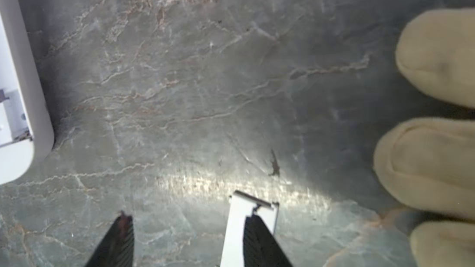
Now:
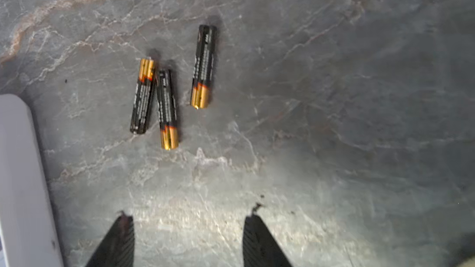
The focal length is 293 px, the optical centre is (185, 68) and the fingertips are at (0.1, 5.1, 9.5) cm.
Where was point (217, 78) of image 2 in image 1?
out of view
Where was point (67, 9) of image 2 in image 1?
out of view
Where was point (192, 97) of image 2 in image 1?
out of view
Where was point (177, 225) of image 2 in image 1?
[148, 71]
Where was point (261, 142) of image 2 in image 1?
out of view
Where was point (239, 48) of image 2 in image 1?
out of view
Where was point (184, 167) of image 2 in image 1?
[150, 13]
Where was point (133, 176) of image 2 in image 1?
[107, 34]
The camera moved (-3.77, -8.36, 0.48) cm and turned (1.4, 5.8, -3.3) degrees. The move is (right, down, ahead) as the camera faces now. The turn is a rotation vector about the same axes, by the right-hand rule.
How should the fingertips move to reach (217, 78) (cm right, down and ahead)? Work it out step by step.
In image 1: out of view, so can't triangulate
Depth by eye ≈ 16.7 cm
Right of the camera = (x - centre x) · depth / focal length = (217 - 185) · 16.7 / 293 = 1.8 cm
Down from the camera = (y - centre y) · depth / focal length = (78 - 68) · 16.7 / 293 = 0.6 cm
From the fingertips = (right, down, depth) - fingertips = (1.8, 0.6, 16.7) - (0.1, 5.1, 9.5) = (1.7, -4.5, 7.2) cm
Would closing now pinch that exact spot? no
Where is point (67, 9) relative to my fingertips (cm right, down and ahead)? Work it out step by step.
In image 1: out of view, so can't triangulate
Depth by eye ≈ 20.5 cm
Right of the camera ≈ -8.3 cm
Down from the camera ≈ -3.9 cm
From the fingertips = (right, down, depth) - fingertips = (-8.3, -3.9, 20.5) - (0.1, 5.1, 9.5) = (-8.4, -9.0, 11.0) cm
Would closing now pinch that exact spot? no
